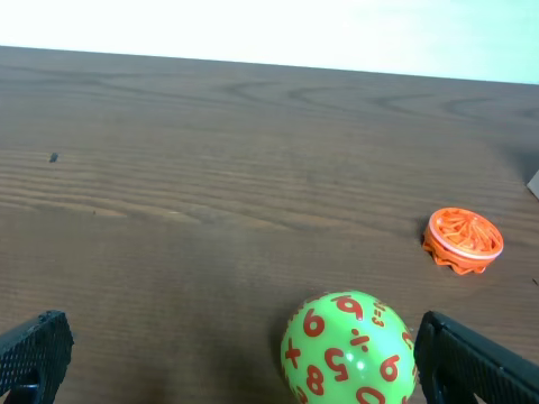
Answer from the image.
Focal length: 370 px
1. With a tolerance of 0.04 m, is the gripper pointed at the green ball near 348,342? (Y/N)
N.
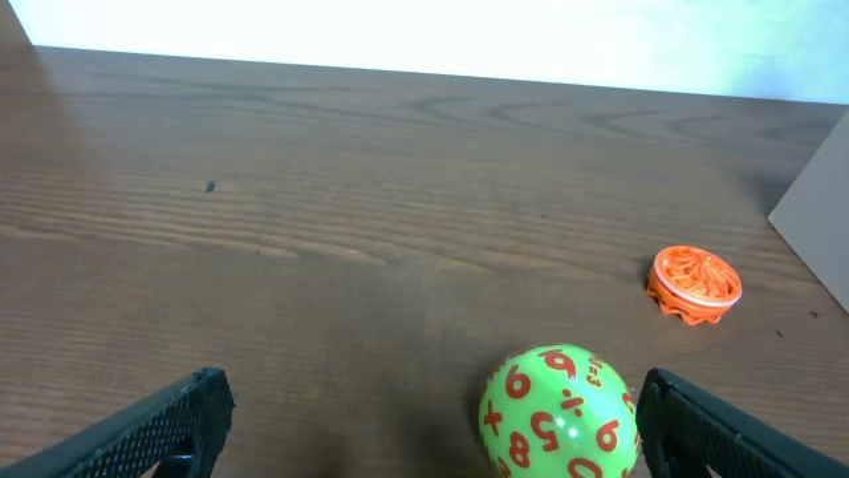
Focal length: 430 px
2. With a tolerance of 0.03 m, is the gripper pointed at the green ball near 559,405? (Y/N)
N.
